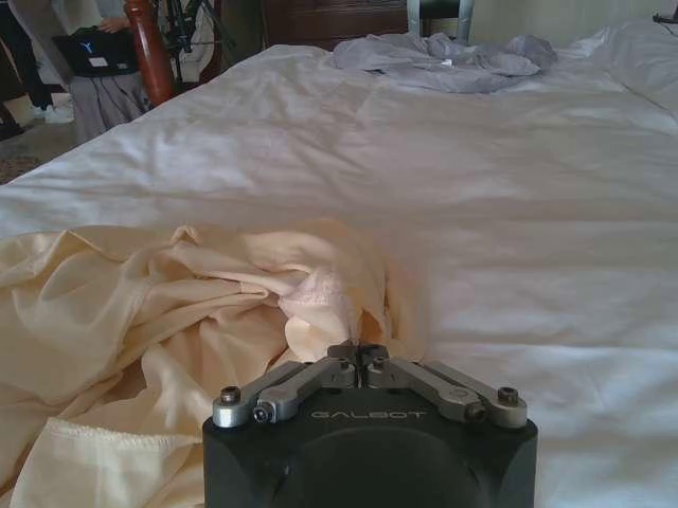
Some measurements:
| the spot at column 59, row 107 camera range | 3.355 m |
| nearer to lens (the spot at column 33, row 250 / the spot at column 479, row 192) | The spot at column 33, row 250 |
| the spot at column 188, row 175 camera range | 0.626 m |
| estimated depth of the spot at column 433, row 222 | 0.472 m |
| estimated depth of the spot at column 166, row 449 | 0.195 m |
| distance from camera to the spot at column 21, row 456 | 0.235 m |
